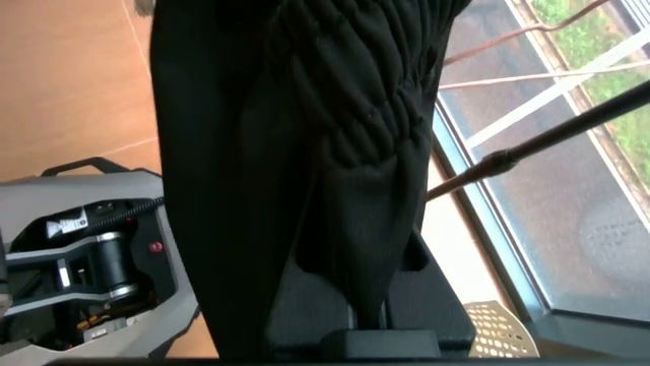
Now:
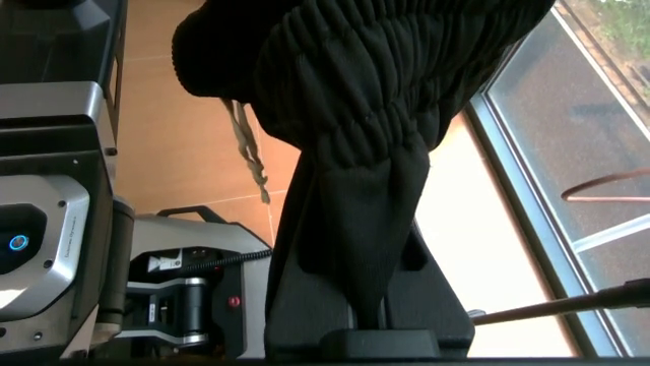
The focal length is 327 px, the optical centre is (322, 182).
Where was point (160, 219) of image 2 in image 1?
[47, 179]
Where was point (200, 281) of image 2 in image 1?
[114, 235]
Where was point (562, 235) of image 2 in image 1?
[456, 133]
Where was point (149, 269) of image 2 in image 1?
[50, 235]
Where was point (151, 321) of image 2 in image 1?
[67, 285]
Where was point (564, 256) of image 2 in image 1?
[459, 154]
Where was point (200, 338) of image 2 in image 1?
[129, 288]
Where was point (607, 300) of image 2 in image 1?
[471, 176]
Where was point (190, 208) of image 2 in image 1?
[82, 162]
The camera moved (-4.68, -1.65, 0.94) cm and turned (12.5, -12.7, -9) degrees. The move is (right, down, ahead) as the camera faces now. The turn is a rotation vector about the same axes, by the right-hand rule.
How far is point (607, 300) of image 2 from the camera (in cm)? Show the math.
In image 1: (471, 176)
Lens distortion: too large to triangulate
Depth ≈ 41.2 cm
